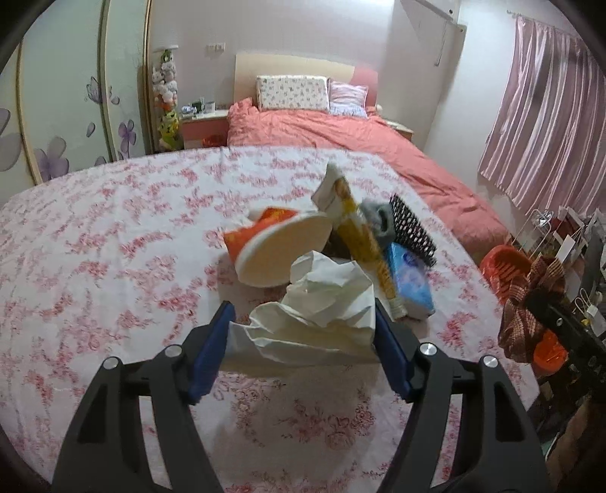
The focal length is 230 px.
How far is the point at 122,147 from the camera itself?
4.005 feet

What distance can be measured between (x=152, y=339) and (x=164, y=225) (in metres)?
0.146

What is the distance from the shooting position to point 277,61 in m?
1.614

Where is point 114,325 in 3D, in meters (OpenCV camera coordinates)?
(-0.167, 0.069, 0.148)

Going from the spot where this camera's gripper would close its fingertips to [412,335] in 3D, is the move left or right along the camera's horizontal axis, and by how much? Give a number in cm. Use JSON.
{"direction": "right", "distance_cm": 4.6}

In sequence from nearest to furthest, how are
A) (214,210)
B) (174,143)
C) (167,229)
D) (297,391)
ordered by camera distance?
(297,391)
(167,229)
(214,210)
(174,143)

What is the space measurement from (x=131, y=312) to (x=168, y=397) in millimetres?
161

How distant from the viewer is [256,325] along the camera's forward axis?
0.314ft

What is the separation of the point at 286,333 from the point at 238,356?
0.024m

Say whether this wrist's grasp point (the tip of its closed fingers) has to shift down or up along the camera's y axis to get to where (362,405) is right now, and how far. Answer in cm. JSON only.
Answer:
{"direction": "down", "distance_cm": 8.3}

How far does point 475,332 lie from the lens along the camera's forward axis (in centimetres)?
19.2

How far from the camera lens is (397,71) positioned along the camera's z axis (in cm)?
193.3

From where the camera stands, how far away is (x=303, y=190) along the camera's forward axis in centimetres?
33.8

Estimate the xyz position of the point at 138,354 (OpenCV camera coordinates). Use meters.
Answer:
(-0.131, 0.085, 0.138)

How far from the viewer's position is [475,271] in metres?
0.262

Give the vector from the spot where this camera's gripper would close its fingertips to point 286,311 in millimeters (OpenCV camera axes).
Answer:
(-6, -8, -34)

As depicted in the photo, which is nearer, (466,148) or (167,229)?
(167,229)

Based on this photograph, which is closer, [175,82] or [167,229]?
[167,229]

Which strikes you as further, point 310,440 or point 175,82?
point 175,82

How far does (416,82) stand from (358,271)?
3128mm

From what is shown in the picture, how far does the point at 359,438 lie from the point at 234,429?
88mm

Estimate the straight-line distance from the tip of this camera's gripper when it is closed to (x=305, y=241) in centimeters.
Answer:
7.0

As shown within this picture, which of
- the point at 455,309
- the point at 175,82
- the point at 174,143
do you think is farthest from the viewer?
the point at 174,143

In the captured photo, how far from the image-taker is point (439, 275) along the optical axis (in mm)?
248

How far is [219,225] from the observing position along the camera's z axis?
0.852ft

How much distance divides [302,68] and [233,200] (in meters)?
2.153

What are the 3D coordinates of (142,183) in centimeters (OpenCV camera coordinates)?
(-26.6, -10.7, 31.0)
